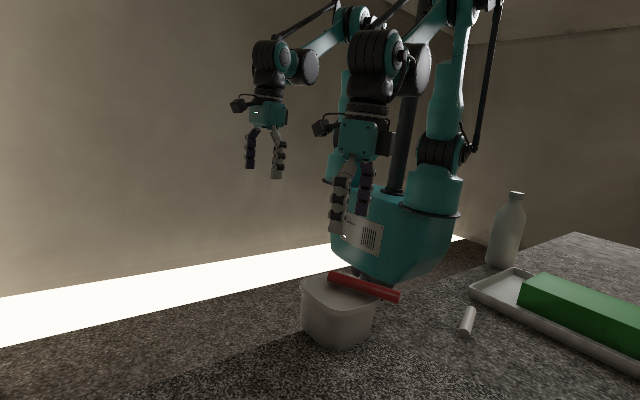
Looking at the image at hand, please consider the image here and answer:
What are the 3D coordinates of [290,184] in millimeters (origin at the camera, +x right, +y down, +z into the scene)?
(-259, -136, 2856)

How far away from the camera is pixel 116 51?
1866 mm

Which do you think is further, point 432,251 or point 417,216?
point 432,251

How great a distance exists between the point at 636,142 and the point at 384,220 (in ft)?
10.78

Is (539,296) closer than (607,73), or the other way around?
(539,296)

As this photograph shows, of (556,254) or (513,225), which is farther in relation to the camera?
(556,254)

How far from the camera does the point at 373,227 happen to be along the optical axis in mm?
997

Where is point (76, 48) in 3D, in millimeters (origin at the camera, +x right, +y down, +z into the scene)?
(-1315, -818, 1756)

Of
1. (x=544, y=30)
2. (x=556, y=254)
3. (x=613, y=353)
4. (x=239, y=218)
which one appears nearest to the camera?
(x=613, y=353)

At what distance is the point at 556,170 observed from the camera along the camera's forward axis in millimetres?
3348

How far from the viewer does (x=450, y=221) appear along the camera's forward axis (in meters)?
0.98

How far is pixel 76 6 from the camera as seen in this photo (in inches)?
67.49

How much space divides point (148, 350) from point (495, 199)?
3741mm

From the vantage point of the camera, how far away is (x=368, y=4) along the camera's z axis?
113.90 inches

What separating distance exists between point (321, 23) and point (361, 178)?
8.217 ft

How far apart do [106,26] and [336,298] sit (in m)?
2.10

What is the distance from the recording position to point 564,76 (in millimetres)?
3263

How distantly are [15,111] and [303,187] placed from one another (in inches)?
76.39

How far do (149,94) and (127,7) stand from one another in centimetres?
47.2

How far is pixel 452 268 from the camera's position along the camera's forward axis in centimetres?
309.2

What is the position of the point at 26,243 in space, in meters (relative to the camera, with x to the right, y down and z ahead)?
(-1.653, 0.245, 1.831)

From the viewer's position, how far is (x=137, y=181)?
210.1 cm

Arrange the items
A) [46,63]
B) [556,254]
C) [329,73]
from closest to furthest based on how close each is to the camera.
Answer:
[556,254] < [46,63] < [329,73]
